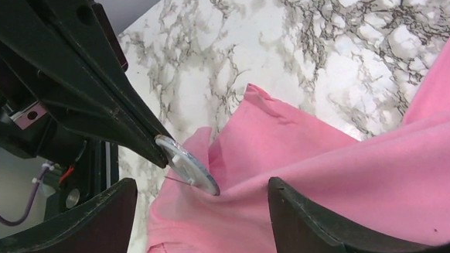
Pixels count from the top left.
Input: From the jaws, how far left or right is the brooch at pixel x=188, y=166? [centimetres]
Output: Approximately 0.6 centimetres left.
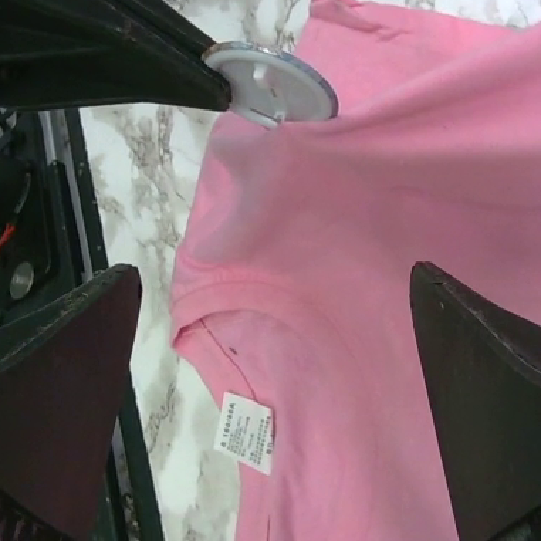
Input: From the jaws, how far left or right is the brooch at pixel x=264, y=85? [centimetres]
Output: Approximately 0.2 centimetres left.
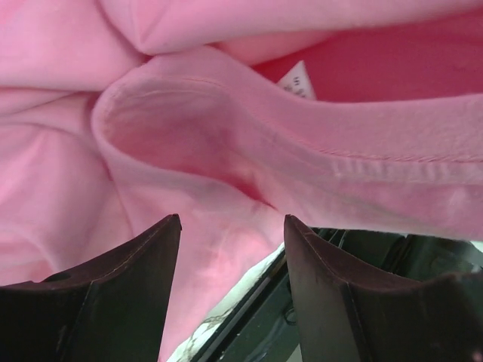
Input: From the jaws, how far left or right is the white label at pixel x=299, y=81? [centimetres]
Output: Approximately 2.9 centimetres right.
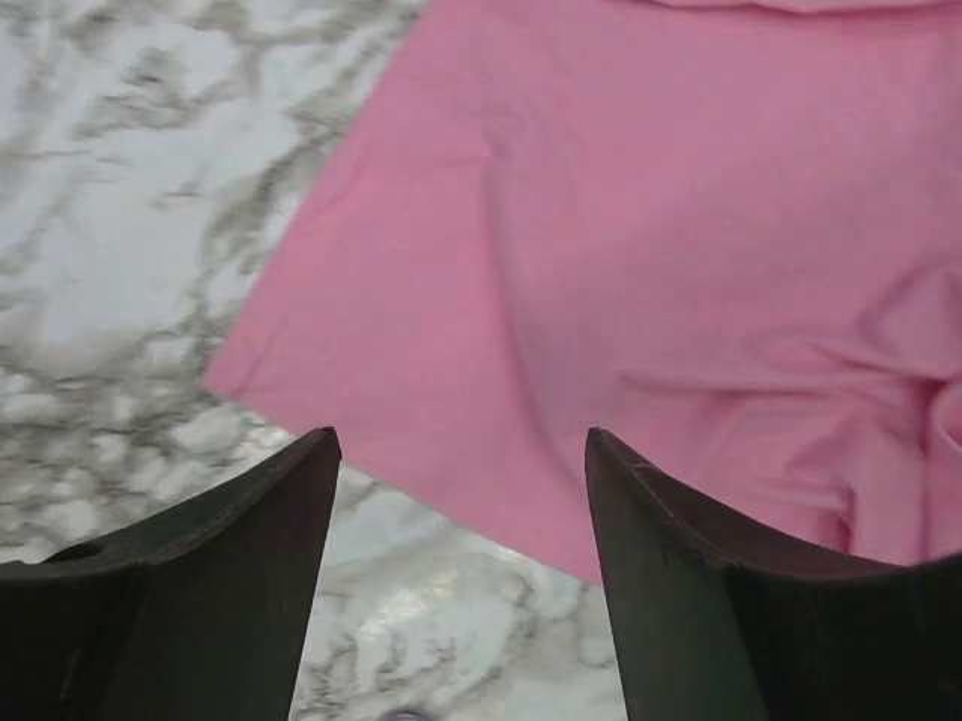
Input: From the jaws, how far left or right is the pink fabric at pixel x=632, y=226? [centimetres]
Output: Approximately 8.2 centimetres right.
